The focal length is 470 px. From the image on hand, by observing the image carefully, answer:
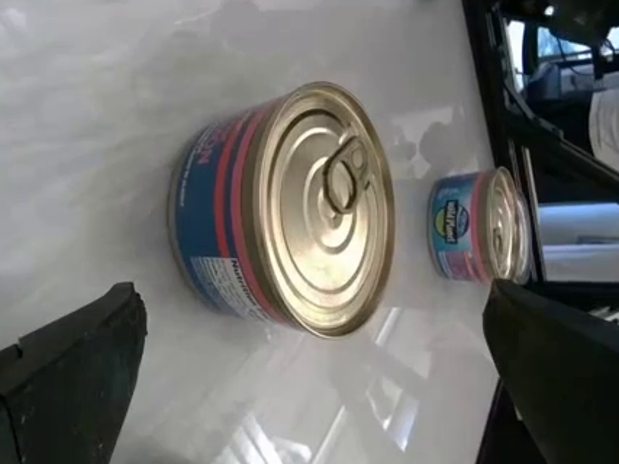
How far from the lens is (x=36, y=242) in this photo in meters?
0.121

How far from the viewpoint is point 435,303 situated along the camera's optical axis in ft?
1.214

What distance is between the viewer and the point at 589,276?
583mm

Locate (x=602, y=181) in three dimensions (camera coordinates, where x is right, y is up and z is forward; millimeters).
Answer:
(287, 50, 483)

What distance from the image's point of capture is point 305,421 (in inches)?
8.77

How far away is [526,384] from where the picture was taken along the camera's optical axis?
0.092 m

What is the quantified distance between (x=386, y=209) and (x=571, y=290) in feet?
1.545

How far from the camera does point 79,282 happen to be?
0.130 metres

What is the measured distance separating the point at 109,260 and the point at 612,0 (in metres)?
0.223

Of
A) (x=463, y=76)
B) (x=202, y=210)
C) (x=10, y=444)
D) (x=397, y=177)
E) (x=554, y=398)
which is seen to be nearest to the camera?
(x=10, y=444)

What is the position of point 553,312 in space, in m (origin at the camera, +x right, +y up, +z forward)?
(0.044, -0.015, 0.089)

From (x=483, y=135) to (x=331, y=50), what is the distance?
0.295 m

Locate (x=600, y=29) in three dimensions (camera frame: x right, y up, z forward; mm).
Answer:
(128, 89, 214)

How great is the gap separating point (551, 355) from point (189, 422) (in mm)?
124

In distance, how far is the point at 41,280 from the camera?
12.2 centimetres

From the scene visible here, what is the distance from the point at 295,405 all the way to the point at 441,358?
7.64 inches

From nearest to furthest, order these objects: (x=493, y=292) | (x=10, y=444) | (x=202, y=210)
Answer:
(x=10, y=444) → (x=493, y=292) → (x=202, y=210)

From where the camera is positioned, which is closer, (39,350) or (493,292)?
(39,350)

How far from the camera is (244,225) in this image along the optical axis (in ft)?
0.443

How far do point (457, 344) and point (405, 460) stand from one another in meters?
0.125

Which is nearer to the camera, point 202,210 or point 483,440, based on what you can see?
point 202,210

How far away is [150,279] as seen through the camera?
0.497 feet

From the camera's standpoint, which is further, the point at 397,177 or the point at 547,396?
the point at 397,177
